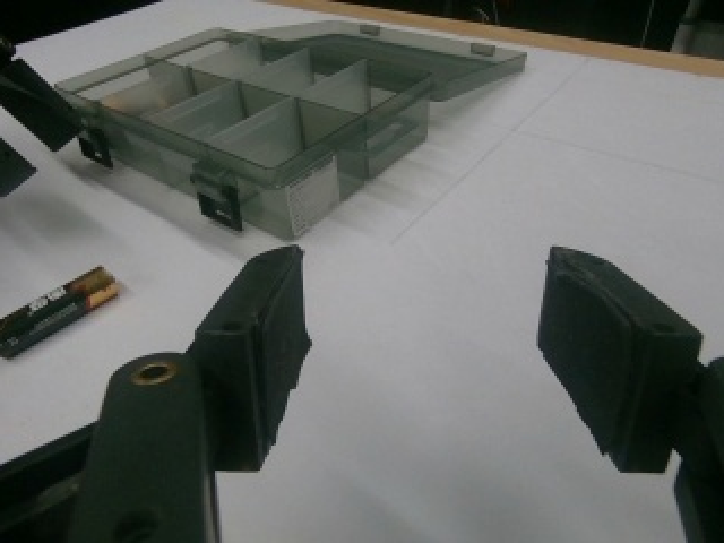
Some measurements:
**Question:** Distance of the point at (240, 182) relative to the point at (494, 351)? (Unit: centimeters) Number only.
**Answer:** 13.7

**Question:** Report the depth value at the point at (428, 48). (Unit: centimeters) Number only.
**Answer:** 42.7

**Question:** How far is the point at (428, 48) to the point at (526, 98)? (Unit: centimeters) Number only.
**Answer:** 12.5

**Question:** what depth is the point at (335, 313) at
(Unit: centimeters) Number only.
**Answer:** 20.3

**Question:** what depth is the point at (238, 32) at
(Unit: centimeters) Number only.
**Answer:** 36.5

**Question:** Please estimate how far the point at (50, 168) lies from the point at (238, 32). (Unit: centimeters) Number only.
**Answer:** 16.1

**Question:** How far back from the lens is the point at (526, 98)? (Unit: centimeters) Number only.
**Answer:** 34.3

**Question:** Nearer to camera: the point at (494, 351), or the point at (240, 182)?
**Answer:** point at (494, 351)

